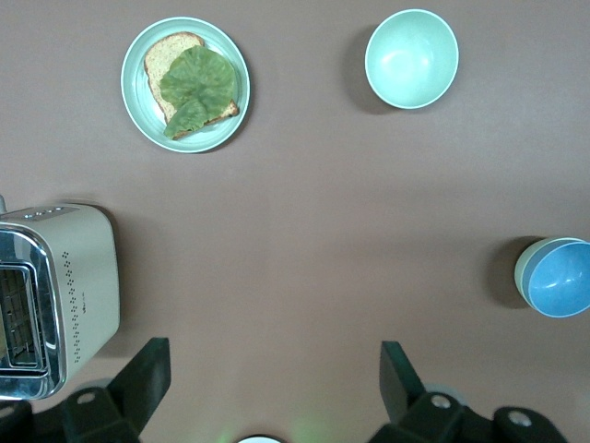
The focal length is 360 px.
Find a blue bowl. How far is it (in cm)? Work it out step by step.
Location: (554, 285)
Edge pixels: (552, 241), (552, 317)
Span in the image = 317 − 241 = 76 px
True span ≈ 12.9 cm
Depth = focal length × true span ÷ span in the image = 360 × 12.9 ÷ 76 = 61.1 cm
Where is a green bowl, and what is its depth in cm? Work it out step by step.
Location: (412, 50)
Edge pixels: (365, 59), (458, 59)
Span in the image = 458 − 365 = 93 px
True span ≈ 13.6 cm
Depth = focal length × true span ÷ span in the image = 360 × 13.6 ÷ 93 = 52.6 cm
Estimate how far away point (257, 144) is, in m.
0.589
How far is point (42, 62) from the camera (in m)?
0.563
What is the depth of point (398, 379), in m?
0.120
